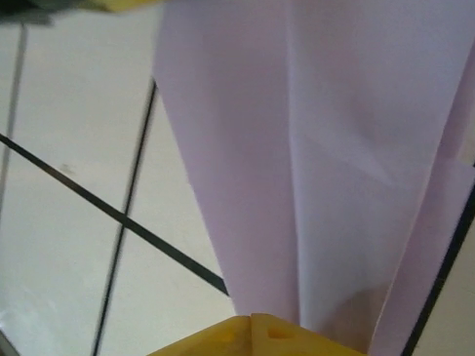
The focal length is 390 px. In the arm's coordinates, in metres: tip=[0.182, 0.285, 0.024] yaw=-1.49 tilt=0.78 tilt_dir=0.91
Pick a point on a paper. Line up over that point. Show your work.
Paper: pixel (307, 72)
Where the gripper would land: (281, 321)
Offset right in the picture ≈ 0.011 m
Offset up in the picture ≈ 0.065 m
Picture right, in the arm's axes = (cos(yaw), sin(yaw)) = (cos(-1.49), sin(-1.49)) = (0.081, -0.997)
Picture up, in the arm's axes = (-sin(yaw), cos(yaw)) = (0.997, 0.081)
Move = offset right × picture right + offset up × picture up = 0.011 × (0.081, -0.997) + 0.065 × (0.997, 0.081) = (0.066, -0.006) m
New position = tip + move = (0.182, 0.285) + (0.066, -0.006) = (0.248, 0.279) m
Length of the move = √(0.066² + (-0.006)²) = 0.066 m
Lined up already (within 0.02 m)? 0.066 ≥ 0.02, so no
